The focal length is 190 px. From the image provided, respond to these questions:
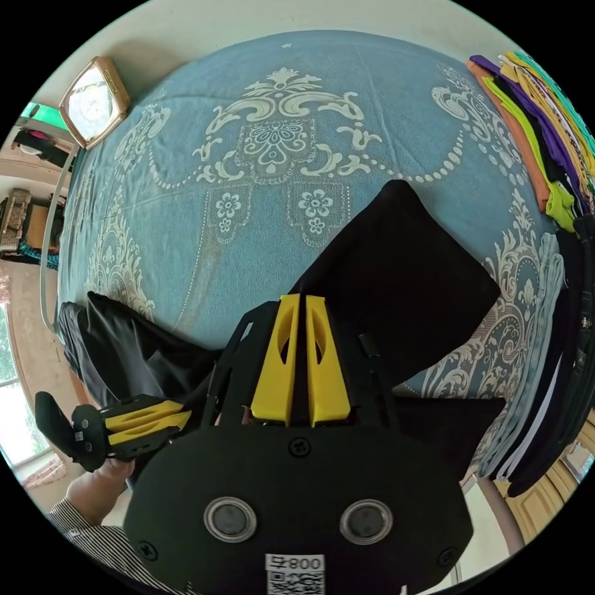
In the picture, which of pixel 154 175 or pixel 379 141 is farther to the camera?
pixel 154 175

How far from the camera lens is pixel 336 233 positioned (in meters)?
0.228

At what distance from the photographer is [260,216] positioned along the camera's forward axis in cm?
24.5

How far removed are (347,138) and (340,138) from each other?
10 mm

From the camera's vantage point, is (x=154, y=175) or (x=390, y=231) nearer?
(x=390, y=231)

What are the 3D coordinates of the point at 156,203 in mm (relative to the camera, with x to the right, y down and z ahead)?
(-278, -185, 283)

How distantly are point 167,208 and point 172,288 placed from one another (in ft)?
0.499

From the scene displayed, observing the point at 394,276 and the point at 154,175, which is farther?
the point at 154,175

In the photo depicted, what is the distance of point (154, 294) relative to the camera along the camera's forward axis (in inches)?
11.52

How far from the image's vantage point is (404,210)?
0.202 m

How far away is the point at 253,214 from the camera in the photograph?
9.70 inches

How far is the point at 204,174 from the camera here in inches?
10.19

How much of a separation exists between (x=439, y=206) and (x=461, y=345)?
196 millimetres

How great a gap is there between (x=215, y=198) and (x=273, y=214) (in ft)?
0.347

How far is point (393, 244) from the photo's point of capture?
0.687ft

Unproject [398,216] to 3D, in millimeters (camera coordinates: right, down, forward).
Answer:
(127, -103, 204)

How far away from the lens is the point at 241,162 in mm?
245

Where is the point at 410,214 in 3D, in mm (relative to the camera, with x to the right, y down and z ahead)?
(144, -106, 202)

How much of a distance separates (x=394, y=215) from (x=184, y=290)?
0.329 m

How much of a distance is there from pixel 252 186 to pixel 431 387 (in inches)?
15.33

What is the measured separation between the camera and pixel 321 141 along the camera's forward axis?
0.728 ft
